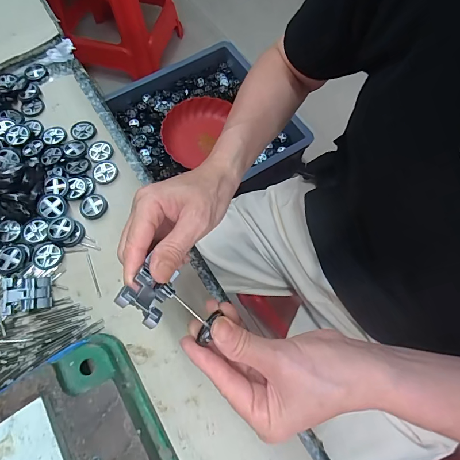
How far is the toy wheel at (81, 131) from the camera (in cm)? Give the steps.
Endpoints: (70, 131), (96, 131)
True size ≈ 3.1 cm
Size in pixels = 96 - 70 = 26 px
Focal length ≈ 330 px
Distance from the camera = focal length × true size / size in pixels = 330 × 3.1 / 26 = 39.3 cm
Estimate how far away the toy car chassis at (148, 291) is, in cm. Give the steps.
Endpoints: (150, 255), (114, 300)
True size ≈ 4.0 cm
Size in pixels = √((150 - 114)² + (300 - 255)²) = 58 px
Distance from the camera = focal length × true size / size in pixels = 330 × 4.0 / 58 = 22.8 cm
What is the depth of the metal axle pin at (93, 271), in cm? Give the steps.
Endpoints: (86, 252), (100, 298)
True size ≈ 4.6 cm
Size in pixels = √((100 - 86)² + (298 - 252)²) = 48 px
Distance from the camera = focal length × true size / size in pixels = 330 × 4.6 / 48 = 31.6 cm
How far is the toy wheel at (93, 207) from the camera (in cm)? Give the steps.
Endpoints: (79, 206), (108, 206)
True size ≈ 3.0 cm
Size in pixels = 108 - 79 = 29 px
Distance from the camera = focal length × true size / size in pixels = 330 × 3.0 / 29 = 34.1 cm
